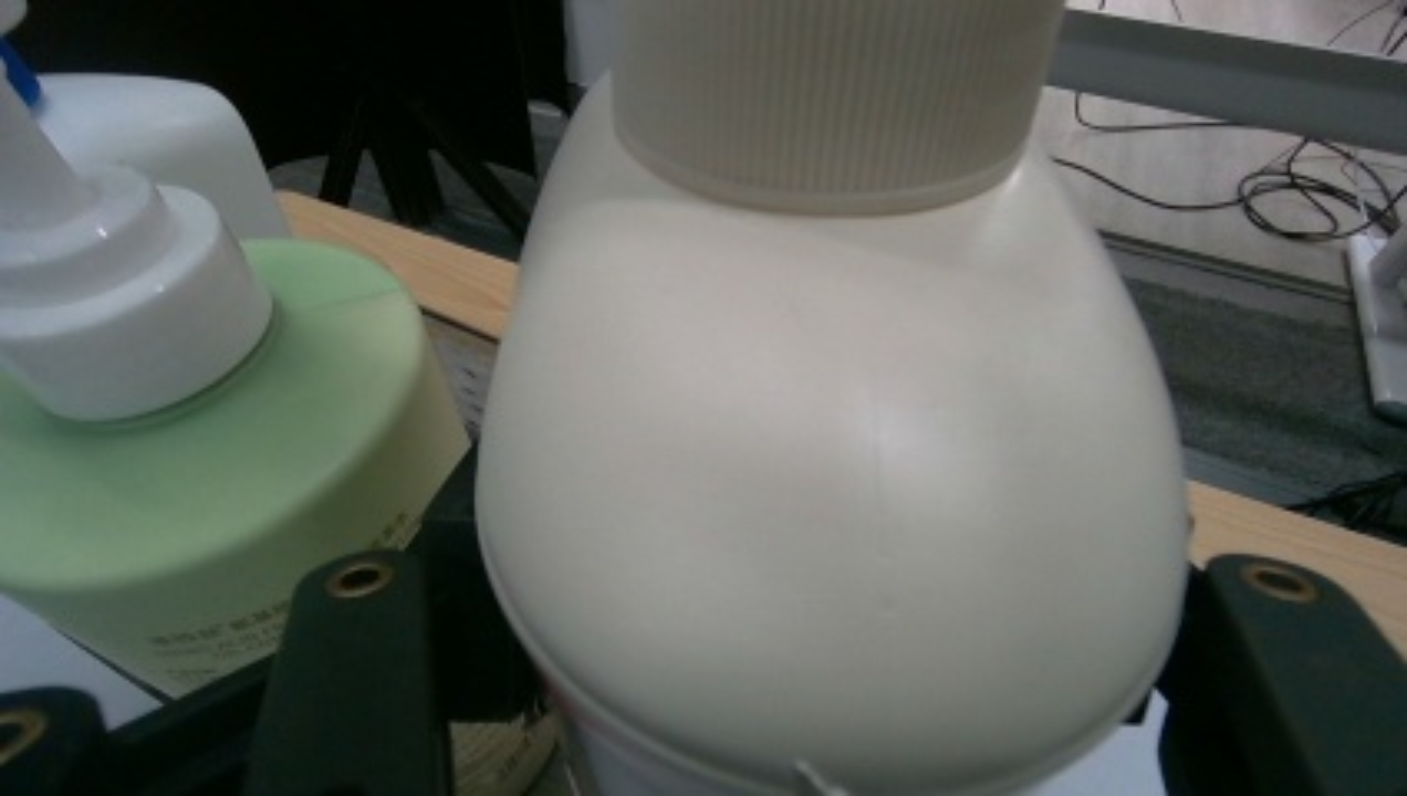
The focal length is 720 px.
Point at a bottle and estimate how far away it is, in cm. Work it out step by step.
Position in the image: (230, 429)
Edge pixels: (55, 625), (243, 245)
Apparent size = √((243 - 55)² + (625 - 245)²) = 424 px
Actual size ≈ 6.3 cm
Distance from the camera = focal length × actual size / apparent size = 720 × 6.3 / 424 = 10.7 cm
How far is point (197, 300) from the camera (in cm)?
10.4
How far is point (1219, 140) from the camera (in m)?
1.70
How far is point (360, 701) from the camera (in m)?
0.06
